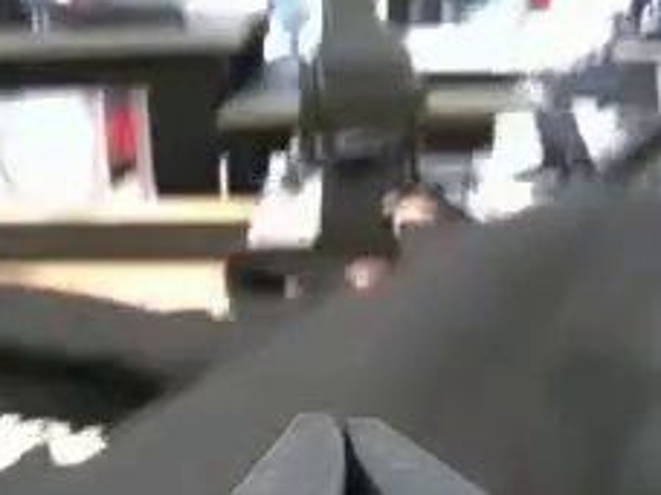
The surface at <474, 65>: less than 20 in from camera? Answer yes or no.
no
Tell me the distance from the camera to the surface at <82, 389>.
Close to 12.8 in.
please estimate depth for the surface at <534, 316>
Its depth is about 10.1 in.
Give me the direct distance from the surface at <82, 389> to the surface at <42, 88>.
They're about 31.8 in apart.
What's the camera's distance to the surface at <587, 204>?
Estimated at 11.6 in.
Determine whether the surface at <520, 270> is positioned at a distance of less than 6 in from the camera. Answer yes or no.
no
